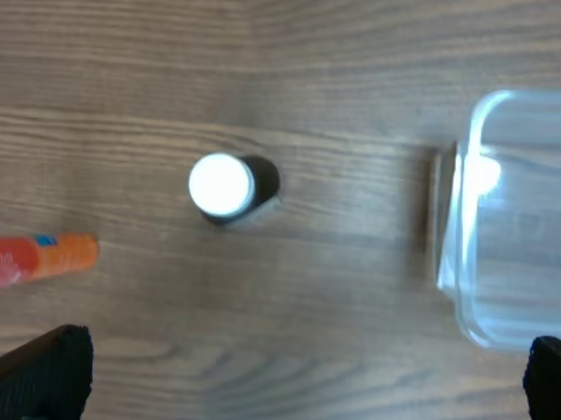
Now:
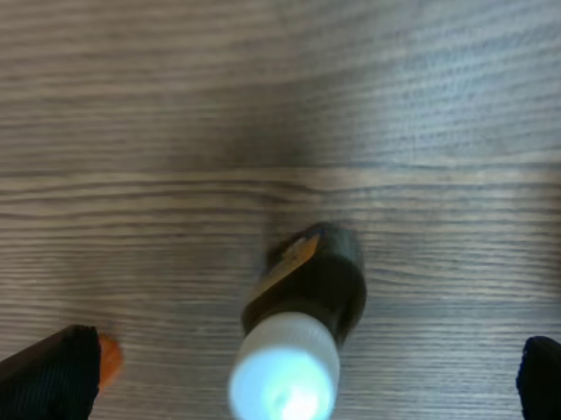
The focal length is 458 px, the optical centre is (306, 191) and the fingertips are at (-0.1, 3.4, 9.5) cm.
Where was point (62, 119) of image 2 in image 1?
[96, 76]
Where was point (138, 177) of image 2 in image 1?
[141, 120]
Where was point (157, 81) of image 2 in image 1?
[168, 61]
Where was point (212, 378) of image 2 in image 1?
[163, 275]
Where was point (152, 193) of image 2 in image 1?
[148, 133]
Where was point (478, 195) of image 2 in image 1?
[366, 160]
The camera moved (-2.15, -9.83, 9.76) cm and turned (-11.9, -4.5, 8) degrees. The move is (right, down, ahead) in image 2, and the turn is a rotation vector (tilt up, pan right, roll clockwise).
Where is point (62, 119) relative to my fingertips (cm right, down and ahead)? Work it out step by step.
Same point in image 1: (96, 76)
Lens distortion: small
Corrected for the turn = (96, 76) rotated by (11.9, 4.5, -8) degrees = (104, 4)
Disparity in y = 4 - 119 = -115 px
Pixels from centre = 4 - 191 = -187 px
Depth = (focal length × move down - pixels from centre × move ahead) / disparity = (458 × (-9.83) - (-187) × 9.76) / (-115) = (-4502.14 - (-1825.12)) / (-115) = -2677.02 / (-115) = 23.3 cm
Right of the camera ≈ -12.6 cm
Down from the camera ≈ -3.7 cm
Offset = (right, down, depth) - fingertips = (-12.6, -3.7, 23.3) - (-0.1, 3.4, 9.5) = (-12.5, -7.1, 13.8) cm
Is that point where the fingertips would close? no
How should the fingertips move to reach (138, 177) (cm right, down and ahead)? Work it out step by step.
Same point in image 1: (141, 120)
Lens distortion: small
Corrected for the turn = (141, 120) rotated by (11.9, 4.5, -8) degrees = (158, 44)
Disparity in y = 44 - 177 = -133 px
Pixels from centre = 44 - 191 = -147 px
Depth = (focal length × move down - pixels from centre × move ahead) / disparity = (458 × (-9.83) - (-147) × 9.76) / (-133) = (-4502.14 - (-1434.72)) / (-133) = -3067.42 / (-133) = 23.1 cm
Right of the camera = (x - centre x) × depth / focal length = (138 - 306) × 23.1 / 458 = -8.5 cm
Down from the camera = (y - centre y) × depth / focal length = (177 - 191) × 23.1 / 458 = -0.7 cm
Offset = (right, down, depth) - fingertips = (-8.5, -0.7, 23.1) - (-0.1, 3.4, 9.5) = (-8.4, -4.1, 13.6) cm
Is that point where the fingertips would close? no
